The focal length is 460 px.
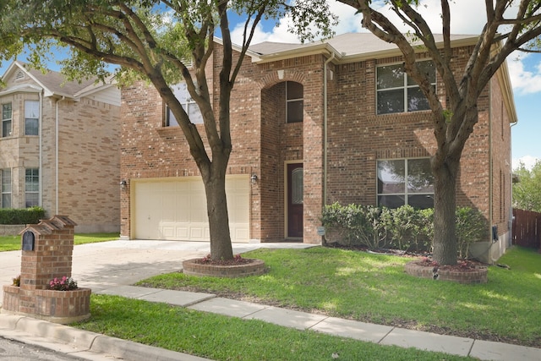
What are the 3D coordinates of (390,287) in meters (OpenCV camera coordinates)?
(2.17, 1.92, 8.35)

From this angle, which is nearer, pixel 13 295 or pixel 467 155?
pixel 13 295

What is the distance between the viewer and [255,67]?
601 inches

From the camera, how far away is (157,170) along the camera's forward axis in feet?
54.6

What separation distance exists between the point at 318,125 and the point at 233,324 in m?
9.18

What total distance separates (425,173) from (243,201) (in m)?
5.79

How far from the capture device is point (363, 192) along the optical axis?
14070mm

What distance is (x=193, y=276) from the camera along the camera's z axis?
9.18m

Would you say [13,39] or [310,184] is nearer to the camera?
[13,39]

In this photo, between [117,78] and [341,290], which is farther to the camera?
[117,78]

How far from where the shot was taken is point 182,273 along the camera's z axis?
31.6 feet

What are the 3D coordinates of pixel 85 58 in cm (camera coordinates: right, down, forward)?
(-477, -314, 1195)

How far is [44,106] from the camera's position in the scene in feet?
66.9

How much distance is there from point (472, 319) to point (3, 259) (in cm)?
1113

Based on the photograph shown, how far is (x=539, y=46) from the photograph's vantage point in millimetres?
10266

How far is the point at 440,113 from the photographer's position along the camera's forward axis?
360 inches

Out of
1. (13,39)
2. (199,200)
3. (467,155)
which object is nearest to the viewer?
(13,39)

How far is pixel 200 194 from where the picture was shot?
16.2m

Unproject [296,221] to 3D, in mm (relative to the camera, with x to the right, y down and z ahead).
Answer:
(880, 1384, 15789)

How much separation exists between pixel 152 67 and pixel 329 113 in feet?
21.3

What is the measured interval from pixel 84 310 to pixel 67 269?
27.7 inches

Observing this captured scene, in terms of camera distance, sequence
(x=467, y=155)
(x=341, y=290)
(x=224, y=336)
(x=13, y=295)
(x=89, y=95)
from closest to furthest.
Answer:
(x=224, y=336), (x=13, y=295), (x=341, y=290), (x=467, y=155), (x=89, y=95)

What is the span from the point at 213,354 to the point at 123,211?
13.4m
